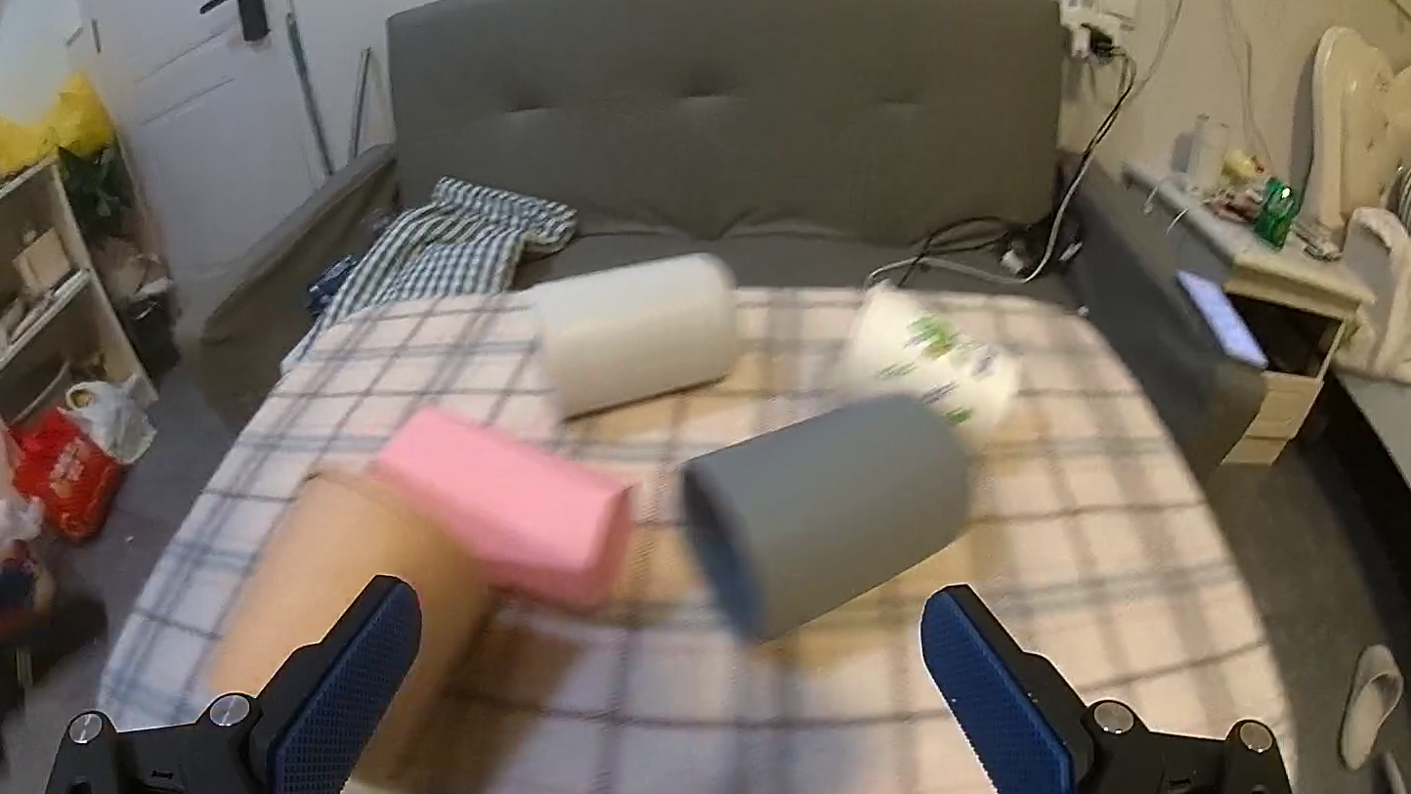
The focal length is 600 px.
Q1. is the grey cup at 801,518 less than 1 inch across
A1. no

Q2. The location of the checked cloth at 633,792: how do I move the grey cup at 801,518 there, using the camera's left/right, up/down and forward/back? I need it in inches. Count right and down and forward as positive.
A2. [-2, 4, 0]

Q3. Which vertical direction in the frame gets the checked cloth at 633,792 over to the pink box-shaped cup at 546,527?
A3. up

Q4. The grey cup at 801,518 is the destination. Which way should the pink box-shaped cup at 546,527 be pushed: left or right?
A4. right

